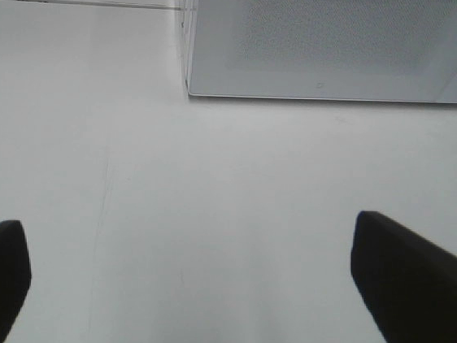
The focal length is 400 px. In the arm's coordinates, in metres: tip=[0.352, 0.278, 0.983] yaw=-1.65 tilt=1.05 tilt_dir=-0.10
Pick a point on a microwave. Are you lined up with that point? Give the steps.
Microwave: pixel (319, 35)
Spot straight below the gripper: below the picture
Error right in the picture ~ 0.158 m
Error up in the picture ~ 0.355 m
Picture right, in the arm's axes = (cos(yaw), sin(yaw)) = (cos(-1.65), sin(-1.65)) = (-0.079, -0.997)
Picture up, in the arm's axes = (-sin(yaw), cos(yaw)) = (0.997, -0.079)
Move = error right * picture right + error up * picture up = 0.158 * (-0.079, -0.997) + 0.355 * (0.997, -0.079) = (0.341, -0.186) m
Target = tip + move = (0.352, 0.278) + (0.341, -0.186) = (0.693, 0.092) m
Length of the move = sqrt(0.341**2 + (-0.186)**2) = 0.388 m
Lined up (within 0.02 m)? 0.388 >= 0.02, so no
